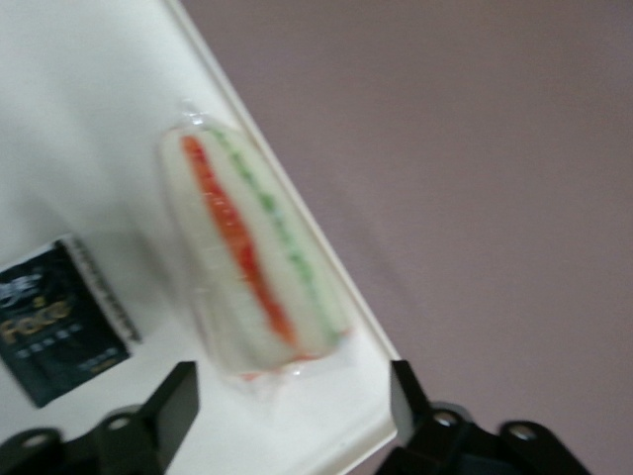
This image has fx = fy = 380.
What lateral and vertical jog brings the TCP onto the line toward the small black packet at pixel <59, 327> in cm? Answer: For a straight-on approach to the small black packet at pixel <59, 327>, shift the end effector 12 centimeters left and 0 centimeters up.
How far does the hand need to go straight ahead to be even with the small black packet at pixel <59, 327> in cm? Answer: Measured along the approach axis, the fingertips are short of the small black packet at pixel <59, 327> by 4 centimeters.
